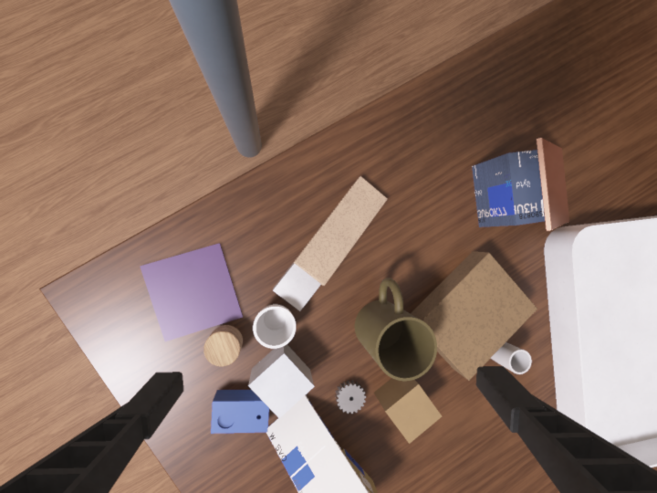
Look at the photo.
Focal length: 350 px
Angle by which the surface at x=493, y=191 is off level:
90 deg
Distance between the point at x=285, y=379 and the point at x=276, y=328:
0.07 m
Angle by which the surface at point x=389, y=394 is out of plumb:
0 deg
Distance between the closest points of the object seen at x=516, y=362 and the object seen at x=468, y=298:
0.01 m
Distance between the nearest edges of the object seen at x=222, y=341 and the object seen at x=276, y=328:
0.02 m
